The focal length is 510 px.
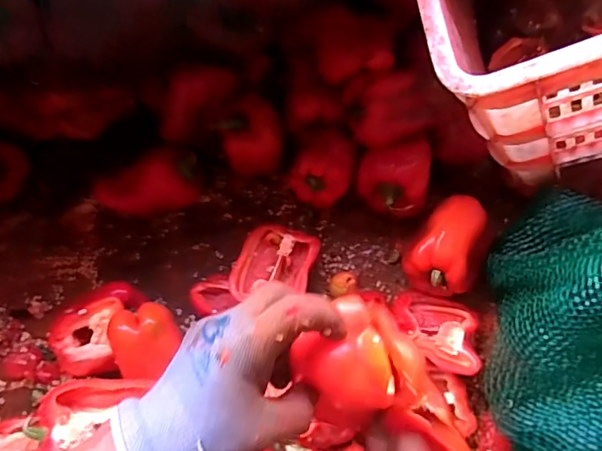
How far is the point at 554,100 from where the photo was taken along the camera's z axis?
398 millimetres

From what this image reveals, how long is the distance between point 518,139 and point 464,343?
21.3 cm

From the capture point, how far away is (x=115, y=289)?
0.526 m

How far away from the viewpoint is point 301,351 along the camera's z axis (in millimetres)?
313

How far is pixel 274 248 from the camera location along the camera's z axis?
0.570 m

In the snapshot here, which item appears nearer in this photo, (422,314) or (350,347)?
(350,347)

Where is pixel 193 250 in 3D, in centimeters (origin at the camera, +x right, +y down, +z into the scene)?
(-12.7, 2.9, 59.9)

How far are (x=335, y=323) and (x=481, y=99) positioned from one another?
0.701 feet

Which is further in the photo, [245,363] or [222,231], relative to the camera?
[222,231]

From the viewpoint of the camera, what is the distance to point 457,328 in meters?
0.533

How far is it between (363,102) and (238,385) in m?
0.355

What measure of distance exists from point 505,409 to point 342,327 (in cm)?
26.2

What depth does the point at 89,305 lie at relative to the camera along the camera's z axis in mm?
520

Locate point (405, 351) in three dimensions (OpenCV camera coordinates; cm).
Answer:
(6.8, 8.1, 32.6)

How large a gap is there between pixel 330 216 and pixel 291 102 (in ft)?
0.478

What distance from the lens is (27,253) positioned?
58.6cm

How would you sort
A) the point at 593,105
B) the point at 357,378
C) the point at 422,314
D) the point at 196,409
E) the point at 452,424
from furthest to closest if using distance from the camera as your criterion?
the point at 422,314, the point at 452,424, the point at 593,105, the point at 357,378, the point at 196,409

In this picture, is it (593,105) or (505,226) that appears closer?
(593,105)

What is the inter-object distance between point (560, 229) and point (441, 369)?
0.622ft

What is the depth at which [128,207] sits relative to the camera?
21.98 inches

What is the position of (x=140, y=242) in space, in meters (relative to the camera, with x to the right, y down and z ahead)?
(-0.189, 0.020, 0.598)

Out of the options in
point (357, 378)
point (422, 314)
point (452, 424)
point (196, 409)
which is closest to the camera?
point (196, 409)

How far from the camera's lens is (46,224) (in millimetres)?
593
